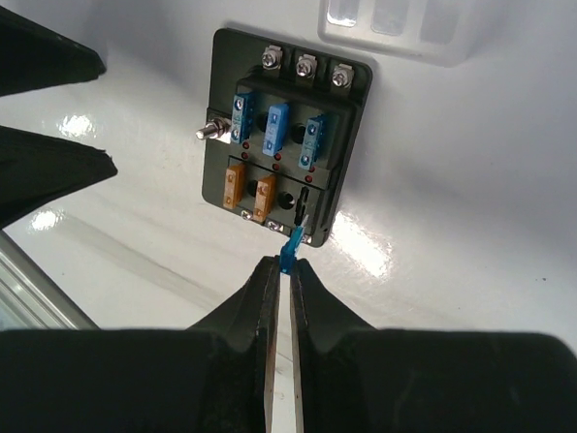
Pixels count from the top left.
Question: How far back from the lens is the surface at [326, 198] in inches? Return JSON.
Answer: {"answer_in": 6.3}

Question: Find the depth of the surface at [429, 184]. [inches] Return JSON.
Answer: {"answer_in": 6.1}

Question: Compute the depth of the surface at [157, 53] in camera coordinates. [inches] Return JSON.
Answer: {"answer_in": 7.3}

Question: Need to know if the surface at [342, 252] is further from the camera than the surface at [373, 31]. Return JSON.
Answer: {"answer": true}

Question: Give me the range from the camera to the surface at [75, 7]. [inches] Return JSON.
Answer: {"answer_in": 7.8}

